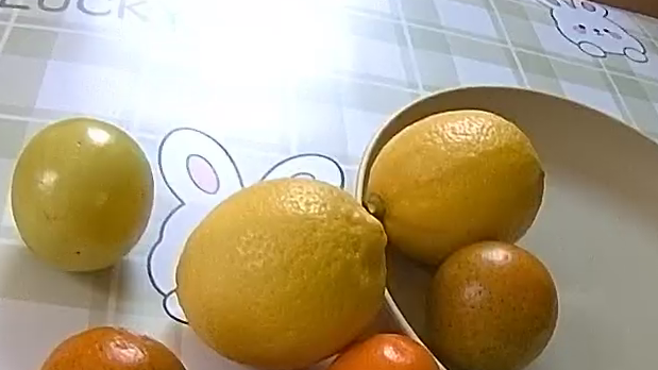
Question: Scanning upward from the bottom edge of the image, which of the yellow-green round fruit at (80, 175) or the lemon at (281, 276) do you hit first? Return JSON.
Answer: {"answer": "the lemon"}

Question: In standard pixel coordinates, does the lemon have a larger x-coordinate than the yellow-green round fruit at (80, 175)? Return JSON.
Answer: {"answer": "yes"}

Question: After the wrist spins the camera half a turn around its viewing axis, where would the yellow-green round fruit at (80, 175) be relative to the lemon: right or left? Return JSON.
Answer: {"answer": "right"}

